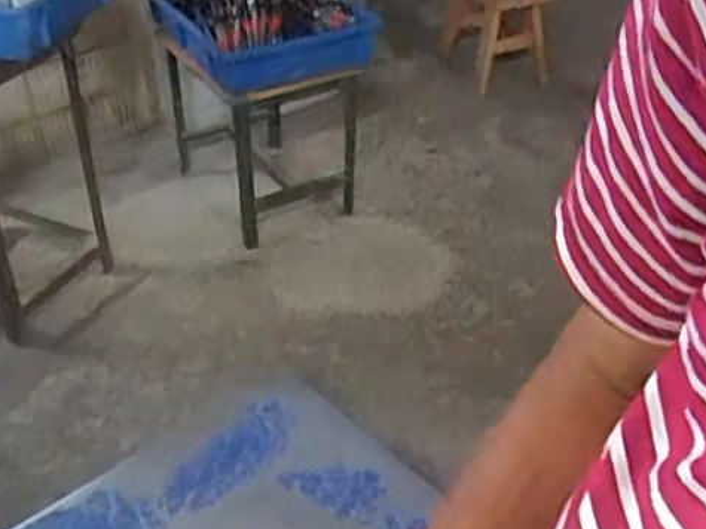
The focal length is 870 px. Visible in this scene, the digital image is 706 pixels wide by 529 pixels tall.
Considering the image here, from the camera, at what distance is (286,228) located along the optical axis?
159.7cm

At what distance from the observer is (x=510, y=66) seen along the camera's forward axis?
203.8 cm

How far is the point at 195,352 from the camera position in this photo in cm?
138.8

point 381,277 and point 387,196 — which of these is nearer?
point 381,277

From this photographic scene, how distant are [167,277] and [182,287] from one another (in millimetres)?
35

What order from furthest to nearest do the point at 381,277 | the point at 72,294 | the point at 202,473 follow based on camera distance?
the point at 381,277, the point at 72,294, the point at 202,473

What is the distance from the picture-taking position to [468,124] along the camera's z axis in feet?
6.474

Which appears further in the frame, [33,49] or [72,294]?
[72,294]

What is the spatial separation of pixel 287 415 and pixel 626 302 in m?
0.811

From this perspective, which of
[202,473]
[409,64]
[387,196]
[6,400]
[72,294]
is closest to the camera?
[202,473]

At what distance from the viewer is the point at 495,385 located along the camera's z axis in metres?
1.386

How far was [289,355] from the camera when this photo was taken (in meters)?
1.392

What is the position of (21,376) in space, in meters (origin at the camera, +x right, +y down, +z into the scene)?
(-0.515, 0.175, 1.323)

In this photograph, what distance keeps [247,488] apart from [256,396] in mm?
311

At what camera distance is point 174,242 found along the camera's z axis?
158.6 cm

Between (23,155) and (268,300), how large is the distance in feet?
2.286

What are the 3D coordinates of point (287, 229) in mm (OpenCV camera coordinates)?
(-121, -64, 1600)

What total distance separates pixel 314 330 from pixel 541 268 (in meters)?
0.470

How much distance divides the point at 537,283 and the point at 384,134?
46.6cm

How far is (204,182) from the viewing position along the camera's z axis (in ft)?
5.657

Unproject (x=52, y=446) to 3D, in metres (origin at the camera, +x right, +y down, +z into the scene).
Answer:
(-0.429, 0.260, 1.221)

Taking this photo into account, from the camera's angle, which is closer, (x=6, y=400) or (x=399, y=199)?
(x=6, y=400)

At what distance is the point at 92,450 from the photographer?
120.3 centimetres
